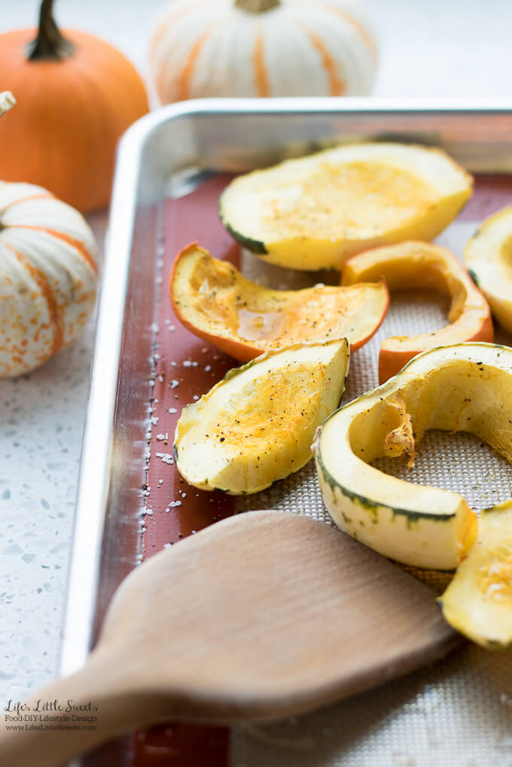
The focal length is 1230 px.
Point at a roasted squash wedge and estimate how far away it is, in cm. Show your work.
Pixel: (343, 202)
Endpoints: (224, 223), (472, 182)
Size in the image = √((472 - 224)² + (223 - 182)²) = 251 px
Physical size ≈ 11.5 cm
Distance from the camera = focal length × physical size / size in the image = 1230 × 11.5 / 251 = 56.4 cm
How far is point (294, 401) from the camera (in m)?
0.470
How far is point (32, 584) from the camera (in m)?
0.499
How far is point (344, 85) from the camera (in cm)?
67.6
